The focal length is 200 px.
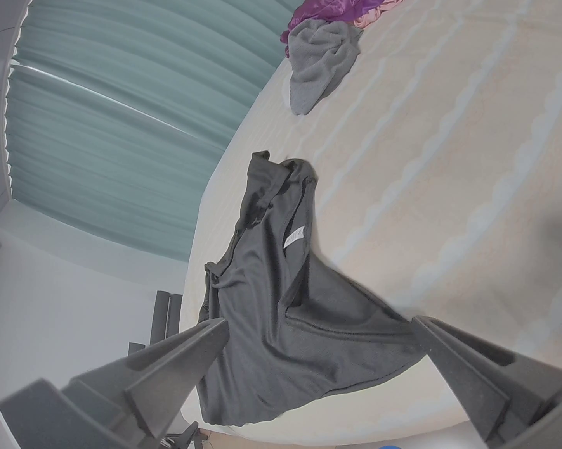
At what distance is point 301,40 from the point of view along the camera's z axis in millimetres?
296

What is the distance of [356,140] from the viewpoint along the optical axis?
226 millimetres

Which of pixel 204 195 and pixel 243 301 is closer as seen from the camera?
pixel 243 301

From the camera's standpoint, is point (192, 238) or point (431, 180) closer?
point (431, 180)

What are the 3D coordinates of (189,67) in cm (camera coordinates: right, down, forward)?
(-69.2, -109.7, 116.1)

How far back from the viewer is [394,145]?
0.570 feet

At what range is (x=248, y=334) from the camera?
29.0 centimetres

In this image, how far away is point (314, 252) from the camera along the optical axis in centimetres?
23.2

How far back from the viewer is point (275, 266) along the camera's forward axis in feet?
0.925

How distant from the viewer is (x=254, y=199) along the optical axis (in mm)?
356

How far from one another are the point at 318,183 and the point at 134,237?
8.574 feet

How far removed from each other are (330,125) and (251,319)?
1.059 ft

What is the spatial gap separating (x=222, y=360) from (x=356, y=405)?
30.8 cm

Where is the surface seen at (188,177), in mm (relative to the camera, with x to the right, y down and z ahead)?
(-854, -427, 1772)

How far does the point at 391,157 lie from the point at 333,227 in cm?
9.6

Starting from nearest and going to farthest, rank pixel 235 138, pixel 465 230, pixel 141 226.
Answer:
pixel 465 230, pixel 235 138, pixel 141 226

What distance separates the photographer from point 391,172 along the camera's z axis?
0.556ft

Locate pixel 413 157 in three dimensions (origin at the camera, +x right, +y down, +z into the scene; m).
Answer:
(0.118, -0.062, 0.152)

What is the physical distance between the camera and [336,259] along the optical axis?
199mm

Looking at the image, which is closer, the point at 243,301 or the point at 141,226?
the point at 243,301

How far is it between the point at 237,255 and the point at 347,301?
30.3 cm

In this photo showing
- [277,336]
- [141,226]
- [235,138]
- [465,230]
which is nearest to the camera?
[465,230]

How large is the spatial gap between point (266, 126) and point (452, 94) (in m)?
0.561
